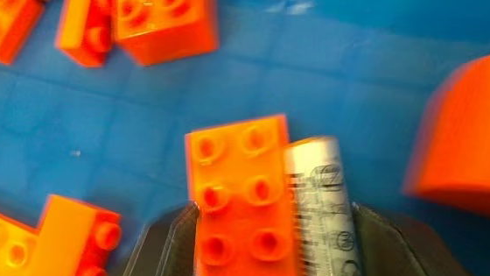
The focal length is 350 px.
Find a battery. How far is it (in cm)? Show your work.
Position in the image: (313, 165)
Edges: (296, 229), (351, 220)
Apparent span = sqrt((351 - 296)^2 + (229 - 220)^2) = 56 px
Actual span: about 1.6 cm
Depth = focal length * actual span / apparent span = 350 * 1.6 / 56 = 10.0 cm
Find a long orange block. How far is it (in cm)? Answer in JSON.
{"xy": [84, 38], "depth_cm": 13.4}
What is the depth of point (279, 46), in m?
0.128
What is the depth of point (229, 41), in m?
0.133
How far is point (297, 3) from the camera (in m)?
0.128
